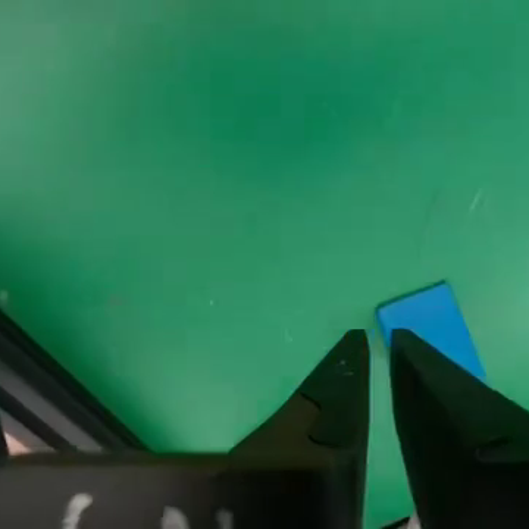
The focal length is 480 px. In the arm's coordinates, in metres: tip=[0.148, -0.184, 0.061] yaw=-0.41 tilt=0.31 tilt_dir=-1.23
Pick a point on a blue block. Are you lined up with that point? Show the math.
Blue block: at (423, 310)
Where the gripper would land: (326, 236)
Gap right in the picture ≈ 0.035 m
Gap up in the picture ≈ -0.032 m
Picture right, in the arm's axes = (cos(yaw), sin(yaw)) = (cos(-0.41), sin(-0.41)) = (0.917, -0.399)
Picture up, in the arm's axes = (-sin(yaw), cos(yaw)) = (0.399, 0.917)
Move = gap right * picture right + gap up * picture up = 0.035 * (0.917, -0.399) + (-0.032) * (0.399, 0.917) = (0.019, -0.043) m
New position = tip + move = (0.148, -0.184) + (0.019, -0.043) = (0.167, -0.227) m
Length of the move = sqrt(0.019^2 + (-0.043)^2) = 0.047 m
Lined up (within 0.02 m)? 0.047 >= 0.02, so no
